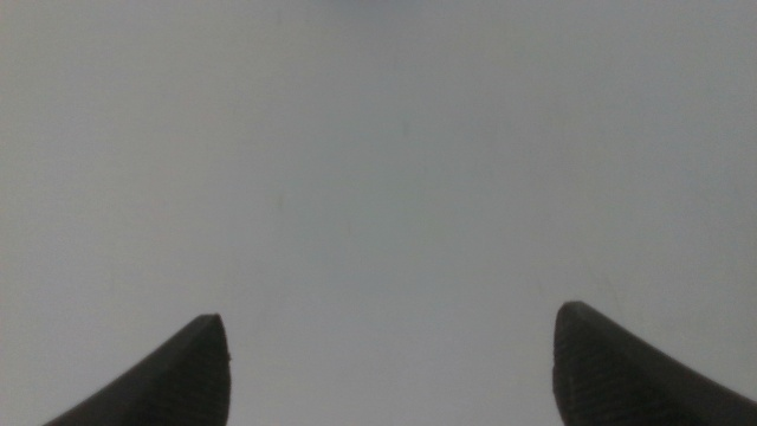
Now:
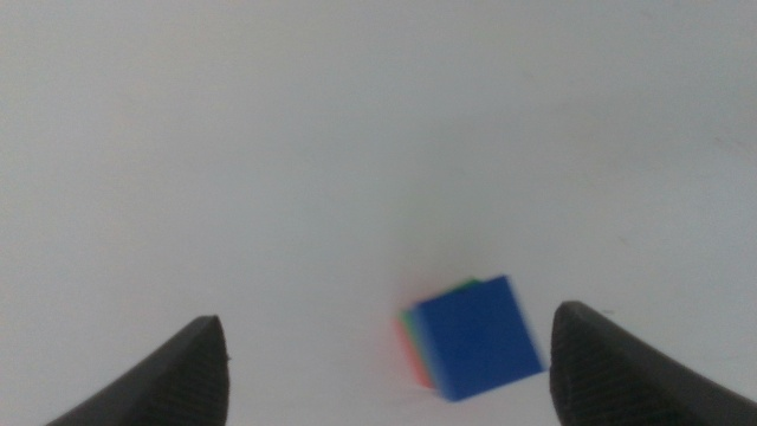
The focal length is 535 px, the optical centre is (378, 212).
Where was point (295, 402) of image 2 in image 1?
[706, 310]
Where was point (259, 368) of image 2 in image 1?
[666, 260]
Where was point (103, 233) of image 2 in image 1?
[468, 39]
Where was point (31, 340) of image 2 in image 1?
[368, 182]
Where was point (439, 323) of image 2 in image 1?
out of view
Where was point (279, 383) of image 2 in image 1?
[690, 284]
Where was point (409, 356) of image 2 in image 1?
out of view
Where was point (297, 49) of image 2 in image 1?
out of view
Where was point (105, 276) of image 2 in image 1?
[469, 104]
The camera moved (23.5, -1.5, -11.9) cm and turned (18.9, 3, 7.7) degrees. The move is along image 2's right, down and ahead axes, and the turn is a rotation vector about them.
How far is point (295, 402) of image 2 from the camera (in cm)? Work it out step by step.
In image 1: (706, 310)
Lens distortion: small
Without the rotation = (706, 310) rotated by (-18.9, -3, -7.7) degrees = (725, 455)
Shift in x = 725 - 295 = 430 px
Pixels from centre = 725 - 378 = 347 px
Depth = (focal length · move right - pixels from centre · move ahead) / shift = (535 · 23.5 - 347 · (-11.9)) / 430 = (12572.5 - (-4129.3)) / 430 = 16701.8 / 430 = 38.8 cm
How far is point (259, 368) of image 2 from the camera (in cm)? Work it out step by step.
In image 1: (666, 260)
Lens distortion: small
Without the rotation = (666, 260) rotated by (-18.9, -3, -7.7) degrees = (667, 405)
Shift in x = 667 - 259 = 408 px
Pixels from centre = 667 - 378 = 289 px
Depth = (focal length · move right - pixels from centre · move ahead) / shift = (535 · 23.5 - 289 · (-11.9)) / 408 = (12572.5 - (-3439.1)) / 408 = 16011.6 / 408 = 39.2 cm
